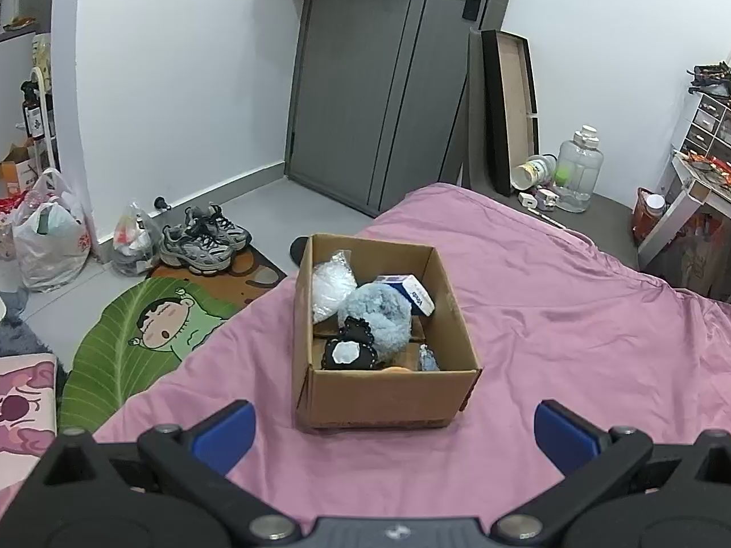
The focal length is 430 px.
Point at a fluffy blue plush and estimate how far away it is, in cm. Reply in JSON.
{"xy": [377, 304], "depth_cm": 47.0}
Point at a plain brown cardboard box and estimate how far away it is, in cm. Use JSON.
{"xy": [326, 397], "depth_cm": 37.2}
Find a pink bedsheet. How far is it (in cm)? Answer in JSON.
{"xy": [566, 325], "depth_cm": 60.3}
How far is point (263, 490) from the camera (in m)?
0.349
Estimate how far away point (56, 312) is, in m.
0.981
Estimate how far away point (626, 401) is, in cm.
49.6
